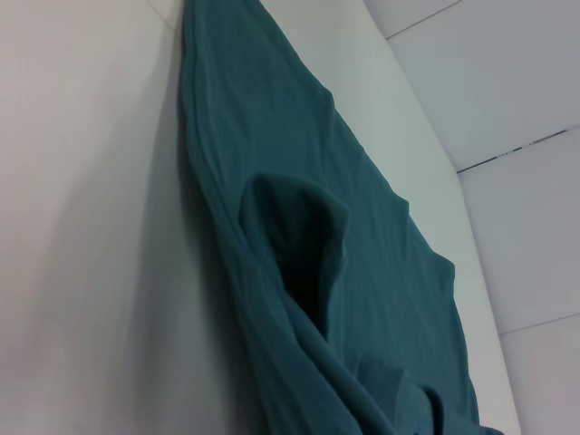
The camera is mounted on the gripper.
Taking 93 inches as the threshold, is pixel x=501, y=211 beyond it from the camera?
Nope

I'm wondering how far pixel x=139, y=221 is from the shirt @ x=308, y=255. [inches] A rough figure will do. Use a full sentence.
The estimated distance from pixel x=139, y=221 to the shirt @ x=308, y=255 is 5 inches.

what is distance of the shirt @ x=308, y=255 to the camera
[inches] A rough figure will do. Use a full sentence.
The shirt @ x=308, y=255 sits 13 inches from the camera.

